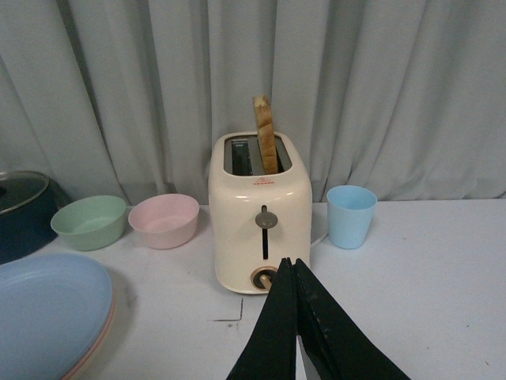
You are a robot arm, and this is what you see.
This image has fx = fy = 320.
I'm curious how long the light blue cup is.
Tip to tip, the light blue cup measures about 10.1 cm.
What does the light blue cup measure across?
To fit around the light blue cup, the fingers should spread 6.6 cm.
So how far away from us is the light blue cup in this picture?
The range from the camera to the light blue cup is 46.7 cm.
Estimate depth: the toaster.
The z-distance from the camera to the toaster is 35.1 cm.
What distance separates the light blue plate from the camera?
The picture puts the light blue plate at a depth of 42.1 cm.
